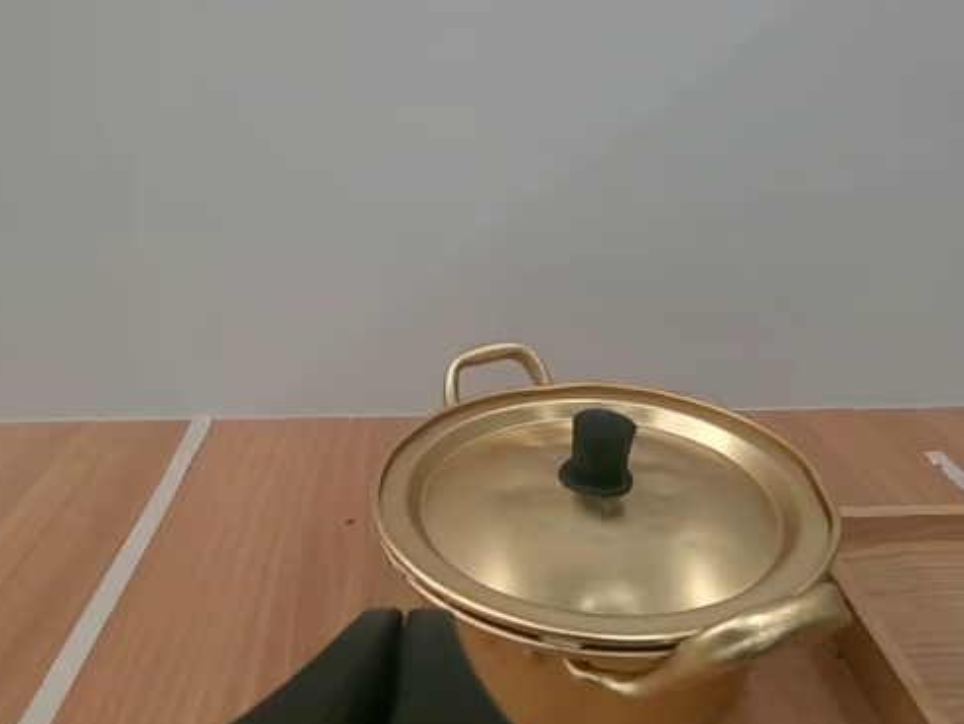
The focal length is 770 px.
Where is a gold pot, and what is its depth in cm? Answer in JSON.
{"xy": [621, 541], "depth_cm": 25.9}
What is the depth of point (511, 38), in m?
0.387
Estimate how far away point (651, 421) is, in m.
0.342
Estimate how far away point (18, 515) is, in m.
0.400
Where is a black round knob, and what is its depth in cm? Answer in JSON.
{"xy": [596, 472], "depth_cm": 27.6}
